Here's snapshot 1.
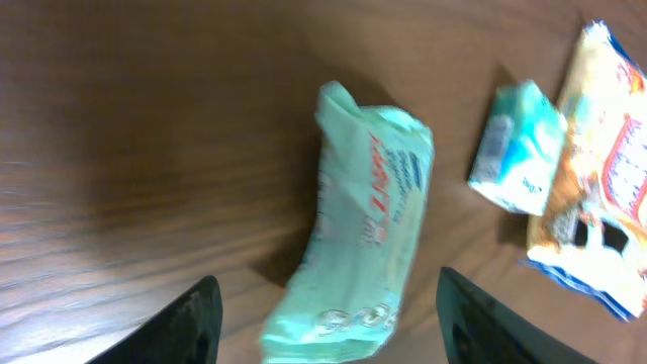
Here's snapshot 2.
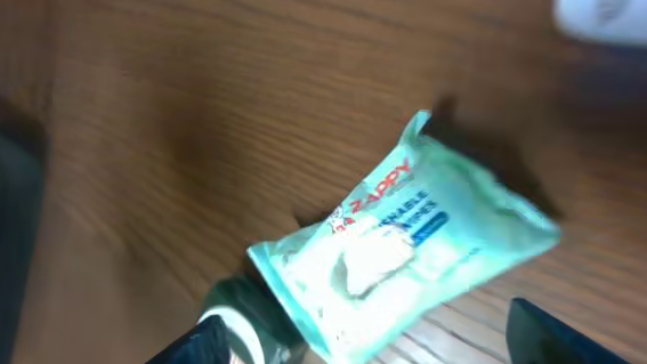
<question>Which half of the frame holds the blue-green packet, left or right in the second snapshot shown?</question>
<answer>right</answer>
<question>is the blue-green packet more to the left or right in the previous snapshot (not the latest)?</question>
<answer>right</answer>
